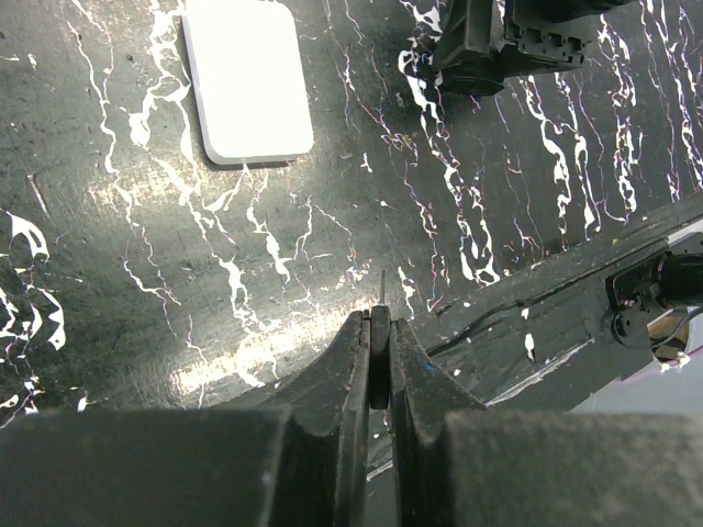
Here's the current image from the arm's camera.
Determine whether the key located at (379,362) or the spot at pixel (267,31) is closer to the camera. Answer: the key located at (379,362)
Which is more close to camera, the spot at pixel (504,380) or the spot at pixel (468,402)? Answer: the spot at pixel (468,402)
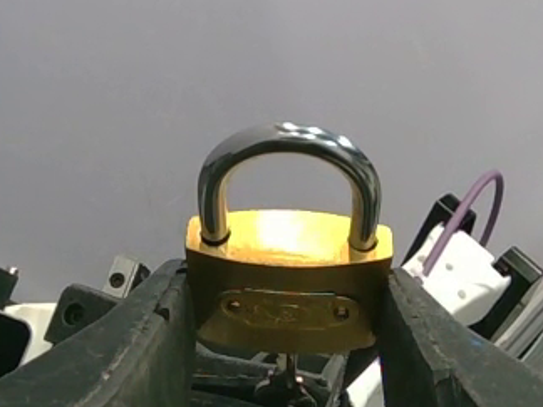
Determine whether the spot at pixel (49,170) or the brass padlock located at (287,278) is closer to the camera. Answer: the brass padlock located at (287,278)
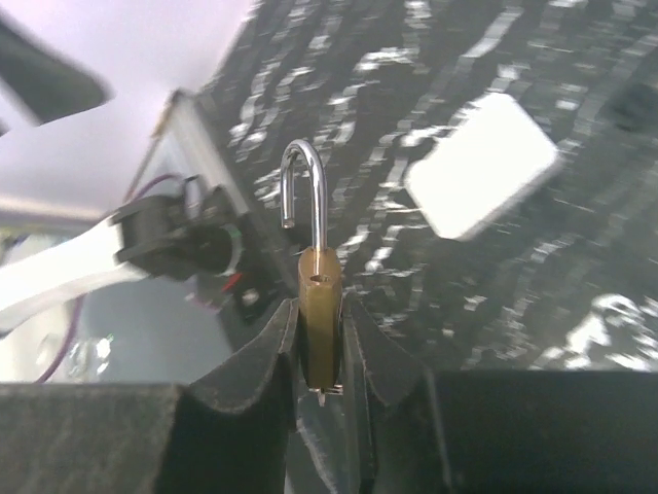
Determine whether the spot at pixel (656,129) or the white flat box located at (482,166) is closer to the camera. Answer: the spot at pixel (656,129)
